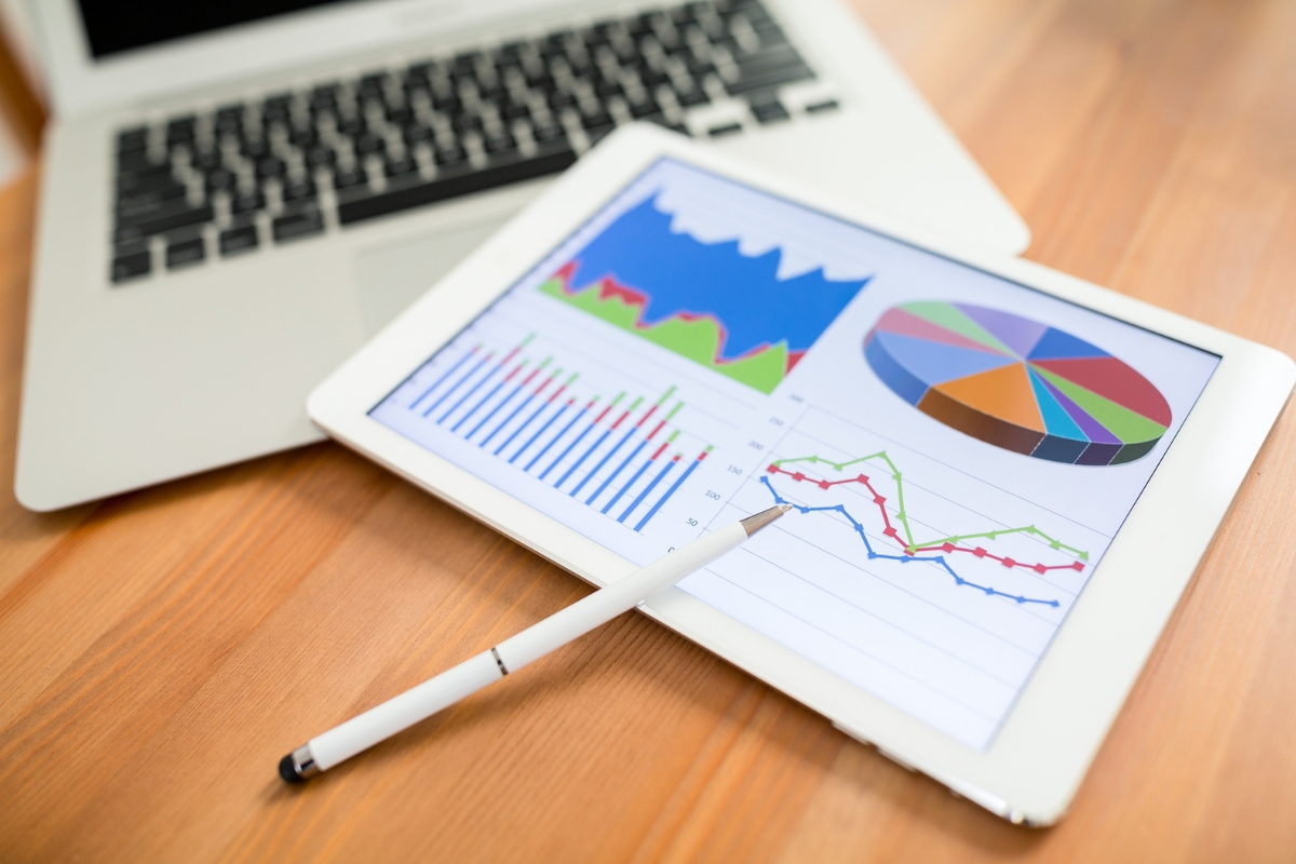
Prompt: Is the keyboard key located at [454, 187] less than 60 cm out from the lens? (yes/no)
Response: Yes.

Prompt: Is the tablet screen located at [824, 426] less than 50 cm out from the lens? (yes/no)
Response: Yes.

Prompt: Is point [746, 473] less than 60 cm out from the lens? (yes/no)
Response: Yes.

